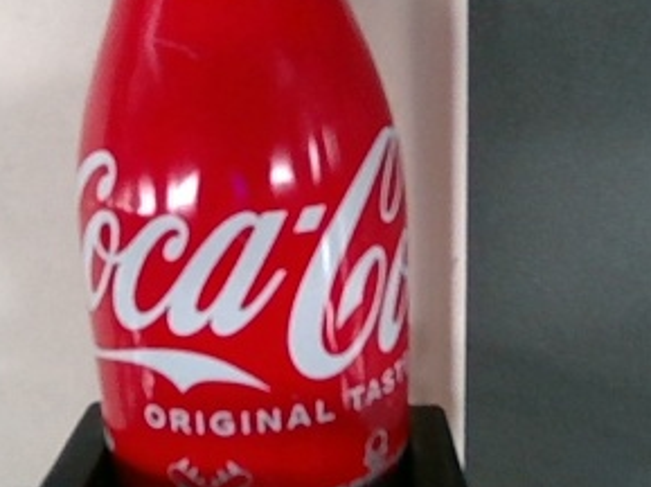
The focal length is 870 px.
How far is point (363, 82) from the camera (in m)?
0.123
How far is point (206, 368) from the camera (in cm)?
11.6
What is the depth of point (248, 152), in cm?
11.3
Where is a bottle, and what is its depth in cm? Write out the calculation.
Position in the image: (242, 181)
Opposite edges: (80, 168), (397, 151)
Size in pixels = sqrt((397 - 80)^2 + (168 - 151)^2) = 317 px
Real size ≈ 4.5 cm
Distance = focal length * real size / size in pixels = 870 * 4.5 / 317 = 12.4 cm
